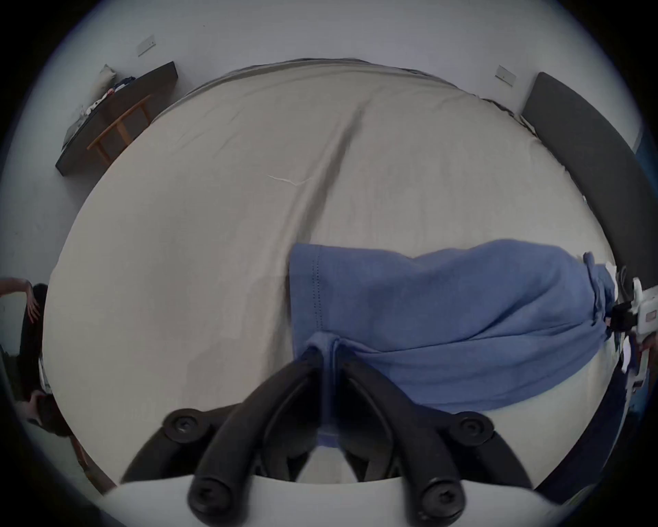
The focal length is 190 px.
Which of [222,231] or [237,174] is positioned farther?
[237,174]

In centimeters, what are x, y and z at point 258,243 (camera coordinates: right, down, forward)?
(-5.7, -1.7, 15.2)

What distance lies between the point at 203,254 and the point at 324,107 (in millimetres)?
315

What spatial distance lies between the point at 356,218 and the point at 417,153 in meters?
0.154

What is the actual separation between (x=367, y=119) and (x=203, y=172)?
10.12 inches

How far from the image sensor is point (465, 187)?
0.195m

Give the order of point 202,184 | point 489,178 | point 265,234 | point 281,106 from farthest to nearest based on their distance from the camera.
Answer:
point 281,106 > point 489,178 > point 202,184 > point 265,234

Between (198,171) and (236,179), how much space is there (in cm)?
7.7

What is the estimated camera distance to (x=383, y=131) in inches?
9.38

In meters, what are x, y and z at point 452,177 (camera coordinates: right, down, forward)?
(0.158, -0.111, 0.201)

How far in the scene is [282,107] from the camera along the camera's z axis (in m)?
0.278

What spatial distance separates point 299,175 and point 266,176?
3.5 cm

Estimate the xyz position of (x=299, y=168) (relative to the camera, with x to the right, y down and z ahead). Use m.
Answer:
(-0.032, -0.102, 0.190)

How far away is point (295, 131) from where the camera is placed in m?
0.228

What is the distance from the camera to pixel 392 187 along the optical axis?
0.184 metres

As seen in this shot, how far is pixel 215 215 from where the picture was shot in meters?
0.164

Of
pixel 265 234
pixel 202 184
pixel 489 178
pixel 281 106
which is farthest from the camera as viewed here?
pixel 281 106

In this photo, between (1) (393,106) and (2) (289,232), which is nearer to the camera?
(2) (289,232)

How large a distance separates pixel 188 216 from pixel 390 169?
226 millimetres

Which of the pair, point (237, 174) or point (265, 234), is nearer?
point (265, 234)

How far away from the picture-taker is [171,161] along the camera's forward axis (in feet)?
0.719

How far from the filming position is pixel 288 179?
182mm

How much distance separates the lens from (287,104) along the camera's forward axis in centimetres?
28.5
